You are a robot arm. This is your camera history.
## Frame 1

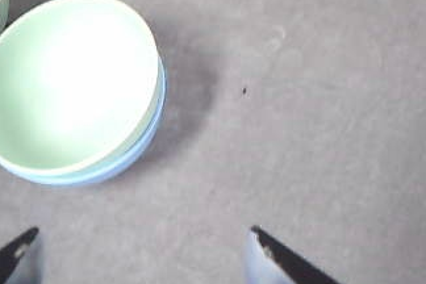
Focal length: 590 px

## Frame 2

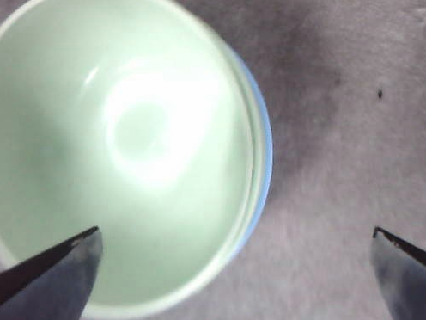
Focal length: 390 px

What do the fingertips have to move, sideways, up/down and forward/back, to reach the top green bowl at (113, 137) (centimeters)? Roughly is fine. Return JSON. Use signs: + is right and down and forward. {"right_cm": -8, "down_cm": 0, "forward_cm": 11}
